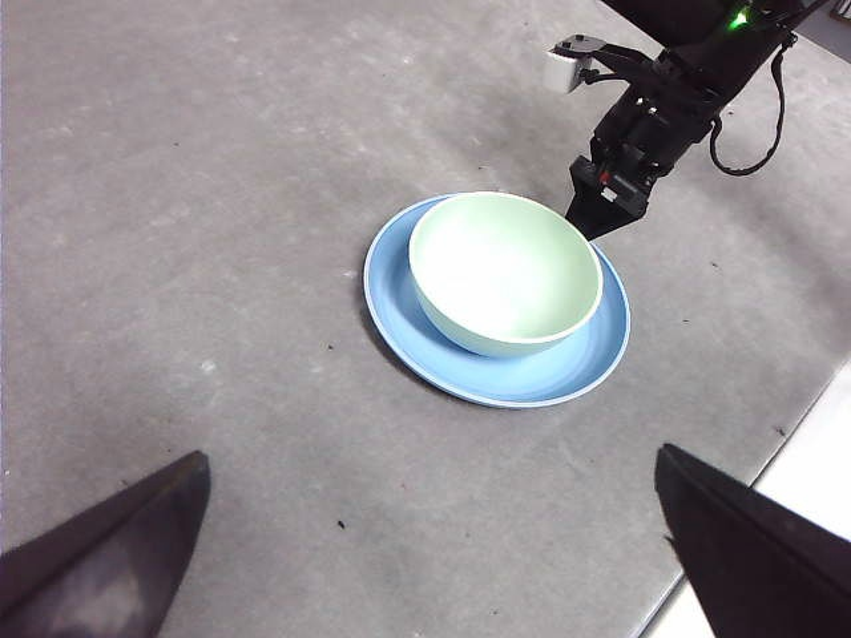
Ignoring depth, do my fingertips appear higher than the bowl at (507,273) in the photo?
Nope.
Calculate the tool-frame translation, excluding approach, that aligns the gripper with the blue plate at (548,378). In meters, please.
Shift 0.079 m right and 0.117 m down.
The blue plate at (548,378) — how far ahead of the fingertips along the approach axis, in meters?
It's 0.281 m.
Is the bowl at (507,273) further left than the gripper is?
Nope
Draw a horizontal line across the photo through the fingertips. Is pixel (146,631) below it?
Yep.
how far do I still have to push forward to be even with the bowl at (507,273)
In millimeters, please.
Around 365 mm to go.
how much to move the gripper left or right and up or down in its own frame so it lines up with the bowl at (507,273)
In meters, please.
It's 0.057 m right and 0.064 m down in the gripper's frame.
